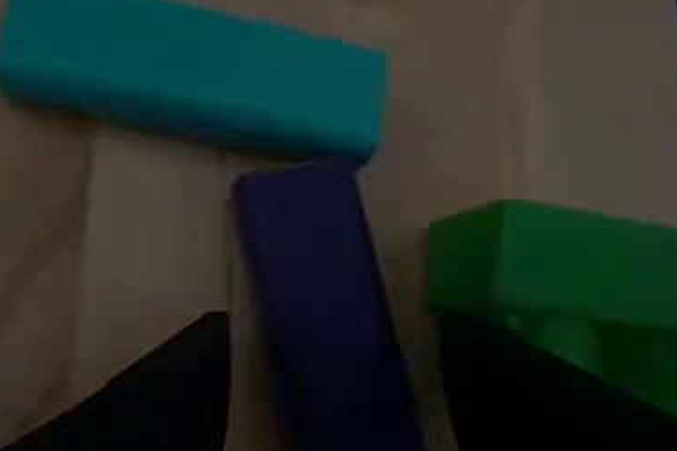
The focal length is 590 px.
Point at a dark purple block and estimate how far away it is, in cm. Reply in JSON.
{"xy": [328, 370], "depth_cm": 10.8}
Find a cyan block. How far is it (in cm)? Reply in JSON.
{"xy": [194, 64], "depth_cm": 11.5}
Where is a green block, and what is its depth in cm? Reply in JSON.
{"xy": [610, 288], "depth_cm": 10.3}
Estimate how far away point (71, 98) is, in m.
0.114
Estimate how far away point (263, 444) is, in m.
0.115
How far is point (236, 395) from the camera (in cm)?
11.7
